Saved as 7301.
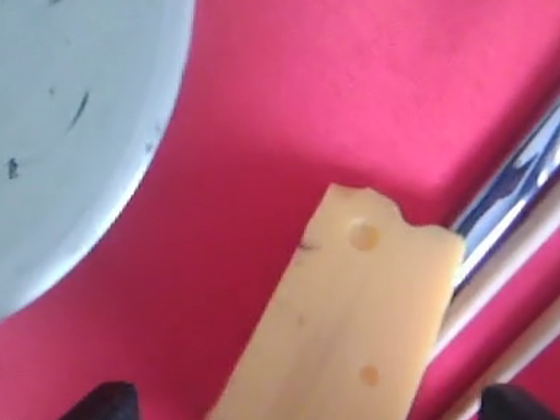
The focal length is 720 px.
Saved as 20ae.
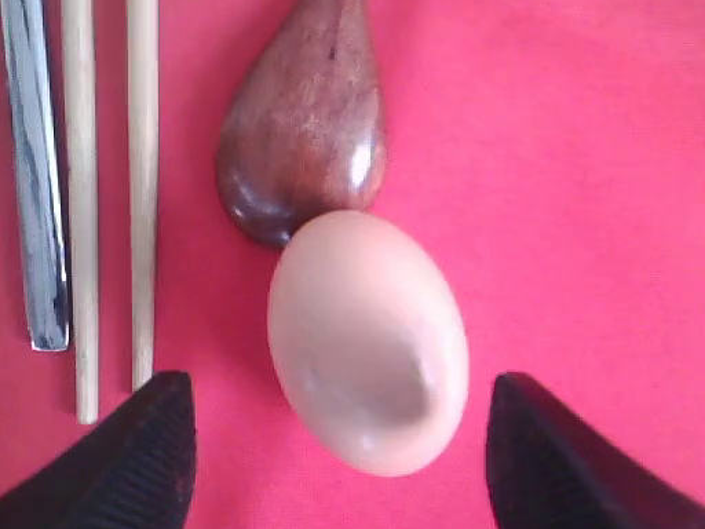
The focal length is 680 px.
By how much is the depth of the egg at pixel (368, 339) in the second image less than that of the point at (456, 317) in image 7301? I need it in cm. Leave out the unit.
2.8

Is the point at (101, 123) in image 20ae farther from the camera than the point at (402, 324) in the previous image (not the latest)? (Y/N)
Y

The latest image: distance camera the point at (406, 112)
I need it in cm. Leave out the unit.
16.6

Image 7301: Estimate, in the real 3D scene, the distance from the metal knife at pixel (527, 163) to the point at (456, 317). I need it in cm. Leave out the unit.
3.8

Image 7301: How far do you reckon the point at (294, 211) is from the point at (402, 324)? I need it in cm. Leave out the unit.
3.4

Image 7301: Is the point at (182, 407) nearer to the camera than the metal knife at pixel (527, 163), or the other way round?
metal knife at pixel (527, 163)

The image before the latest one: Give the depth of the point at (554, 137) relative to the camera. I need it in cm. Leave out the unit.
14.8

